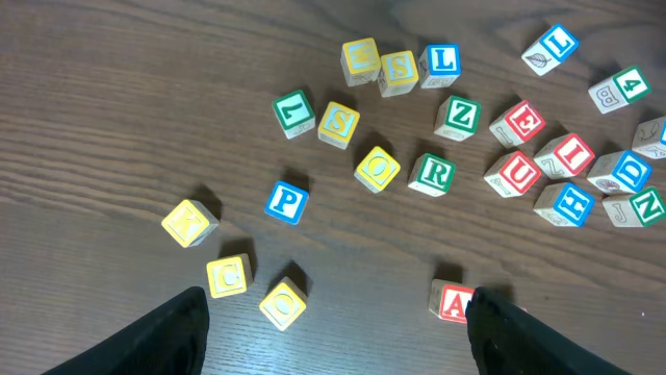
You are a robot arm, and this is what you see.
- If you convert top-origin pixel y to y-up coordinates using y' = height - y, which has the larger y', the yellow block @ [283, 305] or the pale block @ [648, 145]?
- the pale block
- With only leftward moves allowed in the camera's view, which of the yellow block @ [283, 305] or the pale block @ [648, 145] should be moved to close the gap between them?
- the pale block
- Which side of the pale block @ [648, 145] is the inner side, facing the yellow block @ [283, 305], in the image, left or right?
- left
